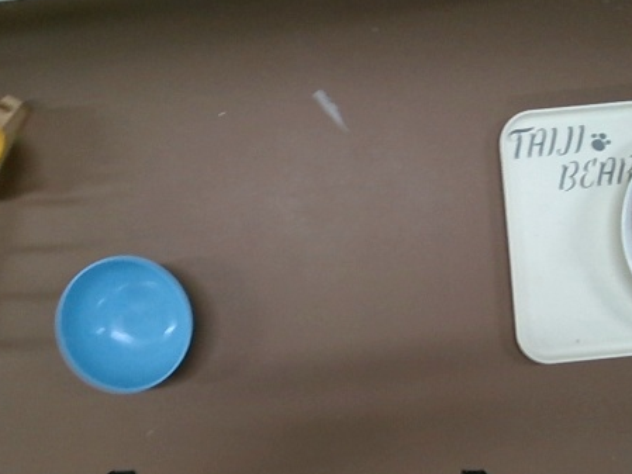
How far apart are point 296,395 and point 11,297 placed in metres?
0.327

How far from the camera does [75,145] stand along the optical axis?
601mm

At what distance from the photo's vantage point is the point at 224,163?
59.0 cm

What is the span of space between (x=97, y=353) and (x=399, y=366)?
314 mm

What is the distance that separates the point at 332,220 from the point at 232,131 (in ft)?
0.466

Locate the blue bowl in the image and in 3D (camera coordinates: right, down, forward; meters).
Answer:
(124, 324), at (-0.201, 0.092, 0.576)

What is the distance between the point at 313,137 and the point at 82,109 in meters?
0.250

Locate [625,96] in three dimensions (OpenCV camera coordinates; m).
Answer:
(0.325, -0.148, 0.569)

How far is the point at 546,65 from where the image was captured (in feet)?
1.887

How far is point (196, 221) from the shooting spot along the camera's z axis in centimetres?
58.9

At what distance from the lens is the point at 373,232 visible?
57.8 centimetres

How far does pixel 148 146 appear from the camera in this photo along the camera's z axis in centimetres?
59.6

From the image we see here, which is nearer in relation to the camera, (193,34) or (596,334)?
(596,334)

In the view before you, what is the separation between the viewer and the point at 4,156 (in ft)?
1.978

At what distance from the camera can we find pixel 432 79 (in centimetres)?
58.2

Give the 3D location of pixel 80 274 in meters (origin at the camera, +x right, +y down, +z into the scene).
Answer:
(-0.228, 0.038, 0.536)
